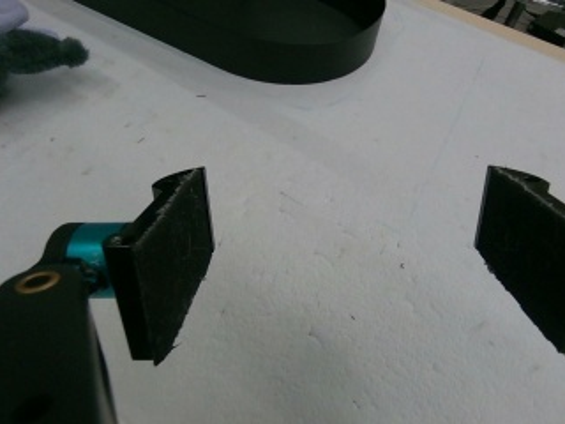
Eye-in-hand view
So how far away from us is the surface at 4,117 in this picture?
approximately 0.220 m
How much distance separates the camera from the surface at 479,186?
approximately 0.214 m
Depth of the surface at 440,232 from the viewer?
approximately 0.193 m
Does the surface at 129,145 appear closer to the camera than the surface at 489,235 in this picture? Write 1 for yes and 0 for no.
0
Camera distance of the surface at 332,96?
approximately 0.253 m
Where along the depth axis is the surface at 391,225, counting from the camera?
approximately 0.193 m
